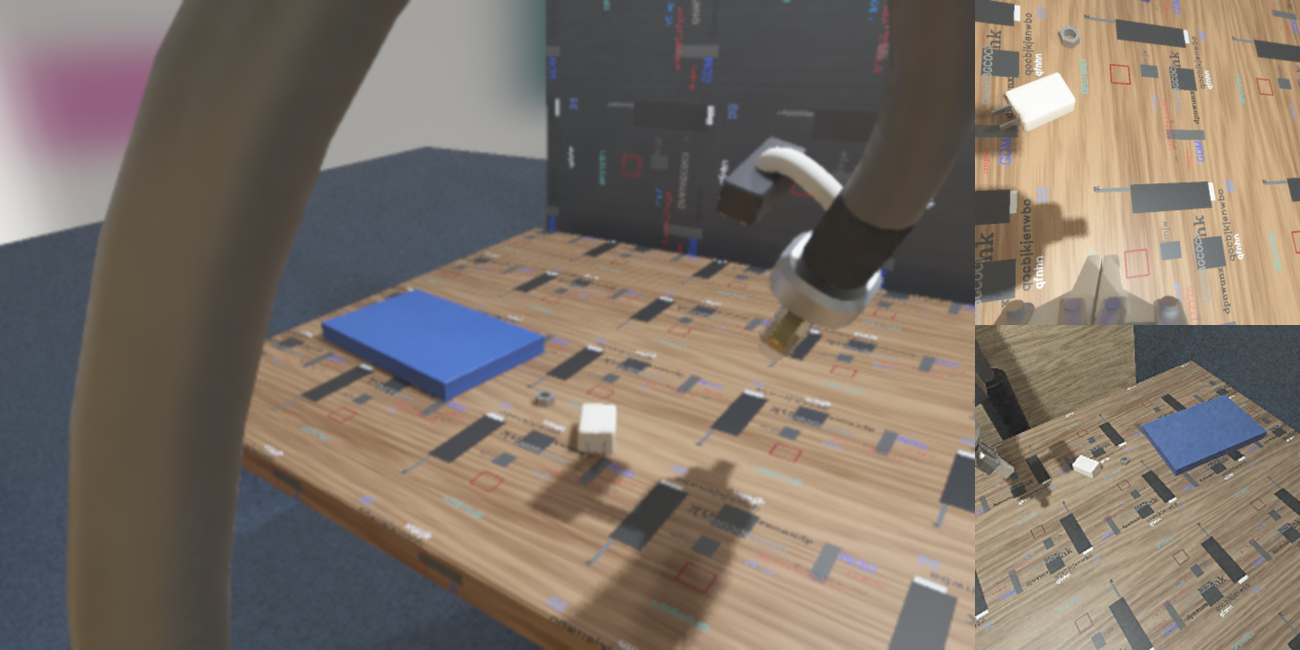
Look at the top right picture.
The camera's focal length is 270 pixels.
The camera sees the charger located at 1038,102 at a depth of 199 millimeters.
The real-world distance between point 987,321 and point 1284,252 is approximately 251 millimeters.
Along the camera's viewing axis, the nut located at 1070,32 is 243 millimeters out.
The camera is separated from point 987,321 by 172 millimeters.
